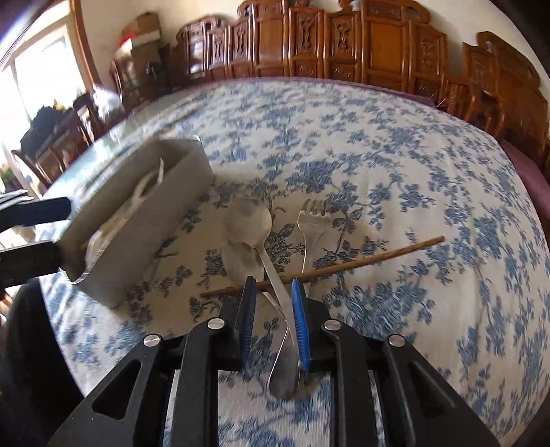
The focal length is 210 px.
<question>what is distance of the metal spoon at pixel (256, 237) to the camera
Answer in a sentence.</question>
<answer>It's about 18.5 centimeters away.</answer>
<question>Taking depth into account, what's the distance between the metal spoon at pixel (256, 237) and the chopstick at pixel (327, 270)? Answer in a sentence.</question>
<answer>It's about 6.7 centimeters.</answer>
<question>Depth reading at the spot at (216, 159)? Answer in a sentence.</question>
<answer>The depth is 28.4 centimeters.</answer>
